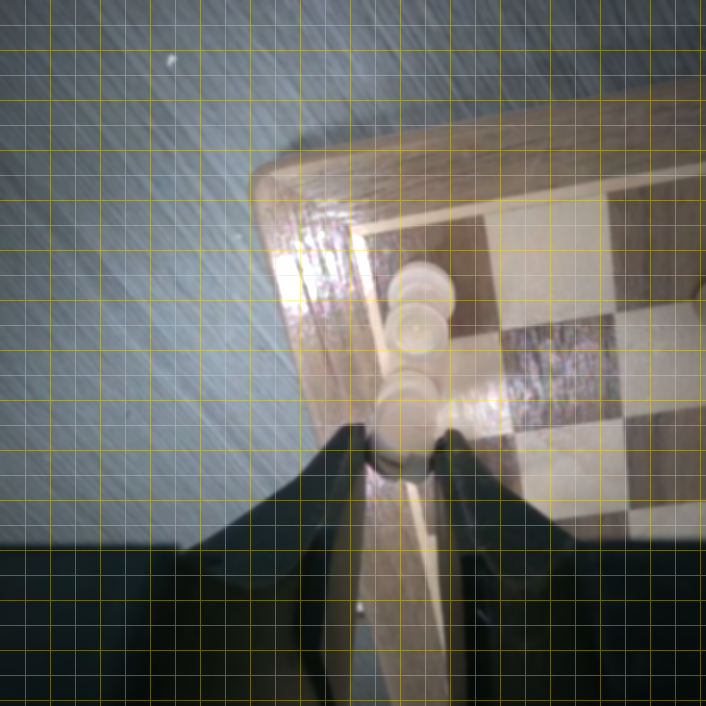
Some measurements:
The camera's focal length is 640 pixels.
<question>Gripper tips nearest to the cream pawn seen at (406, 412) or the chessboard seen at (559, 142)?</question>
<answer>The nearer one: the cream pawn.</answer>
